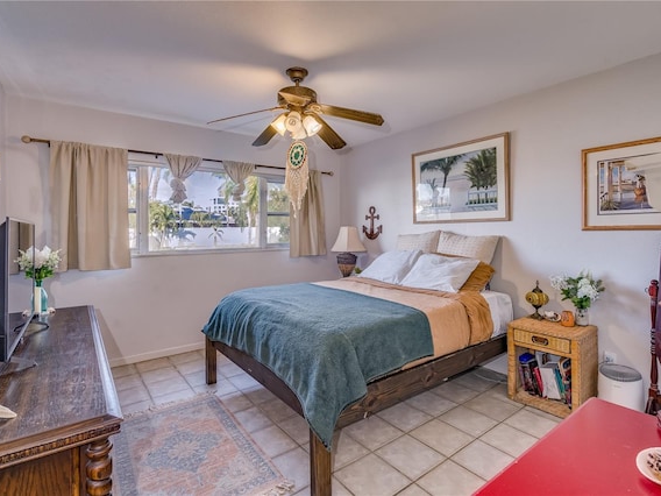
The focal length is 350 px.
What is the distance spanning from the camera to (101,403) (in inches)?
42.4

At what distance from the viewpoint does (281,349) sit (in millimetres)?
2081

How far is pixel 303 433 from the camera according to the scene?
2342mm

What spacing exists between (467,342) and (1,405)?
2531 millimetres

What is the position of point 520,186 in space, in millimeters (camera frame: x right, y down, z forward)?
(1701, -547, 3157)

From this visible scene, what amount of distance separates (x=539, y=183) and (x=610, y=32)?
1.17m

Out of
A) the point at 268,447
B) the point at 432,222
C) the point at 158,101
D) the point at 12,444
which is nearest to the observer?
the point at 12,444

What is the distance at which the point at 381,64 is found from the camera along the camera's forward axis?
8.18 feet

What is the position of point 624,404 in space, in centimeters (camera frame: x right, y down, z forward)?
(198, 105, 238)

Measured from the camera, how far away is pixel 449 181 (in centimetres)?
369

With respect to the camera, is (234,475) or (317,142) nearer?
(234,475)

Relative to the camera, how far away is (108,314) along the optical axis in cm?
342

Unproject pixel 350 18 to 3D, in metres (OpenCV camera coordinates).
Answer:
(0.11, -1.28, 1.95)

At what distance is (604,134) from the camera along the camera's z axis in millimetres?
2643

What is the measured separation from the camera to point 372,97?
3080 millimetres

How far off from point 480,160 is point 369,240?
1776mm

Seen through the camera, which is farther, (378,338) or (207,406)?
(207,406)

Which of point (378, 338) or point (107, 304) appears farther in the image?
point (107, 304)

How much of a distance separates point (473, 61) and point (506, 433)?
2544mm

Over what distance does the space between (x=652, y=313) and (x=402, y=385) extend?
1.74 meters

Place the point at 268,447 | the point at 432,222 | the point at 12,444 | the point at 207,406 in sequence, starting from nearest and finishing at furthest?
the point at 12,444 < the point at 268,447 < the point at 207,406 < the point at 432,222

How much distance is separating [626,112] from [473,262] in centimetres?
151

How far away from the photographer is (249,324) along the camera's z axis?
8.13 ft
